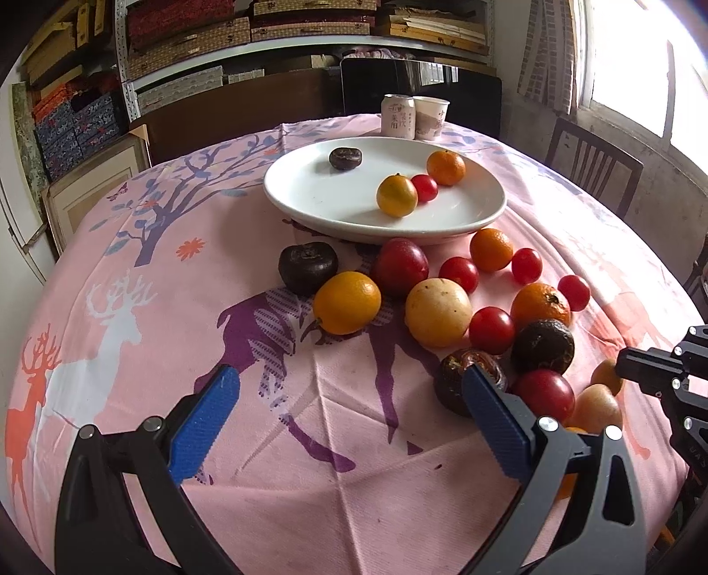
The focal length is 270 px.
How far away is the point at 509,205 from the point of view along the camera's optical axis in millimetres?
282

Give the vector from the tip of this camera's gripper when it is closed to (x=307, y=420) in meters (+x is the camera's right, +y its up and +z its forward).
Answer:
(-0.022, -0.033, 0.001)

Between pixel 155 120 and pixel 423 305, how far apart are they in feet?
4.167

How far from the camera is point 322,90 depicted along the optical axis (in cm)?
95.0

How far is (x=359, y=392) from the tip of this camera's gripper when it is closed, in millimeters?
24

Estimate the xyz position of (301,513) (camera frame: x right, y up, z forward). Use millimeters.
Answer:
(-23, -105, 95)

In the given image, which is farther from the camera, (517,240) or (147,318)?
(517,240)

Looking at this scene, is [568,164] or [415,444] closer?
[415,444]

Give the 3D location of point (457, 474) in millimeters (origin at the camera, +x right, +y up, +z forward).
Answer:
(53, -91, 105)

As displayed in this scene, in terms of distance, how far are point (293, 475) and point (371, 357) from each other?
0.081 m

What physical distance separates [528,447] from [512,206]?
11.96 inches

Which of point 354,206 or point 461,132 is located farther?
point 461,132

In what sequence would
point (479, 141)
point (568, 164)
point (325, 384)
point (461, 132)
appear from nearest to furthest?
point (325, 384) < point (479, 141) < point (461, 132) < point (568, 164)

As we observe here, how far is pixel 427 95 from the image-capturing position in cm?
102.4

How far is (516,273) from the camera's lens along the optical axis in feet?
0.618

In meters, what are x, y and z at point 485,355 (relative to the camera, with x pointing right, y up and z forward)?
(0.073, -0.035, 0.133)

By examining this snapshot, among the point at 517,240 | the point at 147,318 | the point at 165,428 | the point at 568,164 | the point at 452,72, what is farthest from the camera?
the point at 452,72

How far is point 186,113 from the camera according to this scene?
0.797 m

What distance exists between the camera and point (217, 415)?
0.279ft

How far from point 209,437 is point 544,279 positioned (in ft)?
0.847

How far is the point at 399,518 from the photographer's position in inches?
3.66

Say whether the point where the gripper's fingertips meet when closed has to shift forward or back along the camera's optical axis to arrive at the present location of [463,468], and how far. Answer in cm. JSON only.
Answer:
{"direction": "back", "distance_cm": 2.3}

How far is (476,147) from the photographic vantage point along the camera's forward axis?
42.1 centimetres

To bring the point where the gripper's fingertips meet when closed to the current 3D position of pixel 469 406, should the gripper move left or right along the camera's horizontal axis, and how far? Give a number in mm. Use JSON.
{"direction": "right", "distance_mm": 50}

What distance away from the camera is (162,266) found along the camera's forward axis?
219 mm

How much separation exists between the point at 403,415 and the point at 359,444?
2.8 cm

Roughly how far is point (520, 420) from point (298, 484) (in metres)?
0.103
